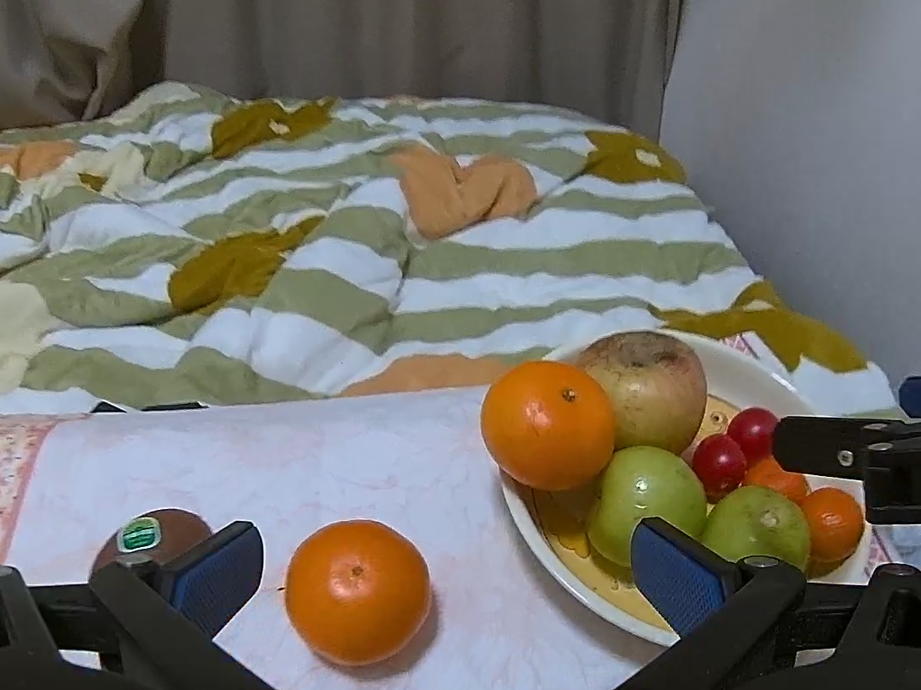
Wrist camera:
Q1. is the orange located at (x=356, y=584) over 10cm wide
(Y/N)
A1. N

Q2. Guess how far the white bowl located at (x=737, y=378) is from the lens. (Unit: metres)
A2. It's 0.354m away.

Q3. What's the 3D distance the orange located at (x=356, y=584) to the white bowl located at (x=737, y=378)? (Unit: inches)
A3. Roughly 10.1in.

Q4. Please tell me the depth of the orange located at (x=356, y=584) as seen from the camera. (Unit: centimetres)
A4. Estimated at 22.7cm.

